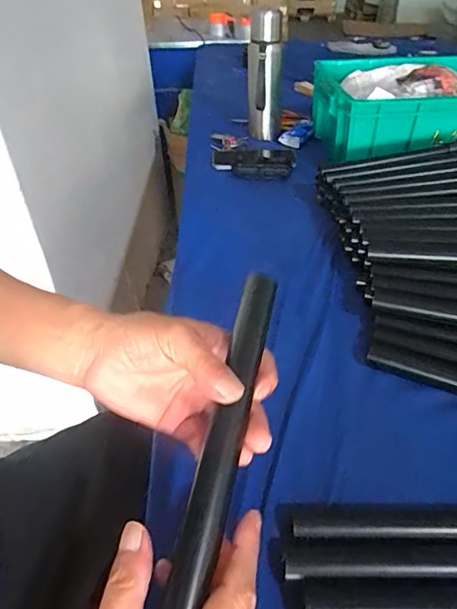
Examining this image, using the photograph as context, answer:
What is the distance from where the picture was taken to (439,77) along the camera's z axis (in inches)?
30.67

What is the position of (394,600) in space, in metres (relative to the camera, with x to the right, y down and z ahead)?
(0.108, 0.187, 0.292)

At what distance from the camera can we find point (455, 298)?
47.4 centimetres

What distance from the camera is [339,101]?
2.466 feet

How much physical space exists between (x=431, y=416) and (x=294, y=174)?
53.2cm

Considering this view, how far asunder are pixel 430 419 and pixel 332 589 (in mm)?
192

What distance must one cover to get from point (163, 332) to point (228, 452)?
0.092m

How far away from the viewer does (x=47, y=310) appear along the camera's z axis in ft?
1.168

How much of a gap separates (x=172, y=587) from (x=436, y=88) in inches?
32.35

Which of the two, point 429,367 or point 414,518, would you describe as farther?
point 429,367

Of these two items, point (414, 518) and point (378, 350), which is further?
point (378, 350)

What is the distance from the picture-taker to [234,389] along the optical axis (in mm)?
283

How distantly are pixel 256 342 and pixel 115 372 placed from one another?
102mm

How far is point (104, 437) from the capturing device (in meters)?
0.555

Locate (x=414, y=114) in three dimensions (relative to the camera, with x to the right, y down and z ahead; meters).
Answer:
(0.310, -0.315, 0.712)

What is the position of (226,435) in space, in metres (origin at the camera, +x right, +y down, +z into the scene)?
(0.001, 0.088, 0.317)

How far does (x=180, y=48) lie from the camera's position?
1703mm

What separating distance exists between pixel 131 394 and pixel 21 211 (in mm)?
588

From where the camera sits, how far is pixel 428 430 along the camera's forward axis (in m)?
0.417

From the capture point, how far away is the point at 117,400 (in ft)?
1.095
